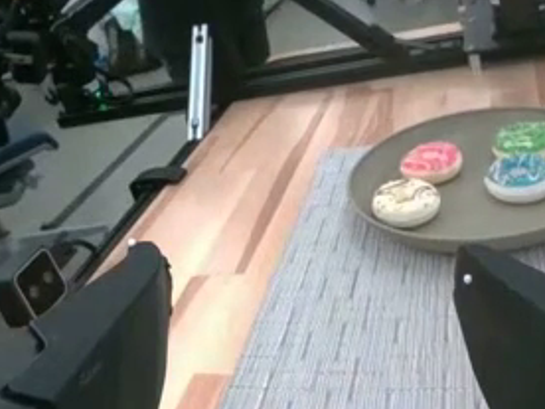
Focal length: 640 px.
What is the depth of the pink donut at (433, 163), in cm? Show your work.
Physical span ~ 4.6 cm
Opposite edges: (401, 163), (461, 163)
Span in the image = 461 - 401 = 60 px
Distance = focal length * physical span / span in the image = 640 * 4.6 / 60 = 49.1 cm
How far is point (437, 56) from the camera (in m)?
0.748
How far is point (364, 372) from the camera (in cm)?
35.8
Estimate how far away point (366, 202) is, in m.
0.491
